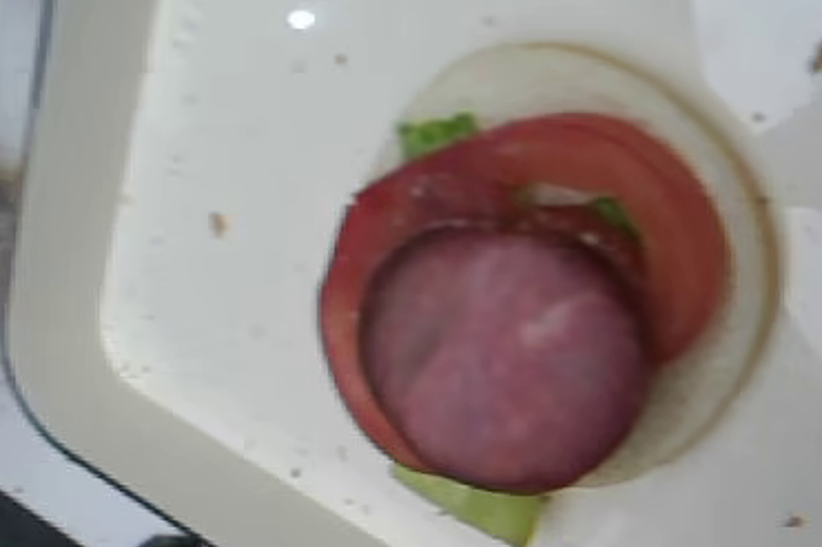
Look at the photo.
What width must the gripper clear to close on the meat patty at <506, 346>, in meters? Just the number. 0.060
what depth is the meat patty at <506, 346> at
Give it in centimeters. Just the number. 20.7
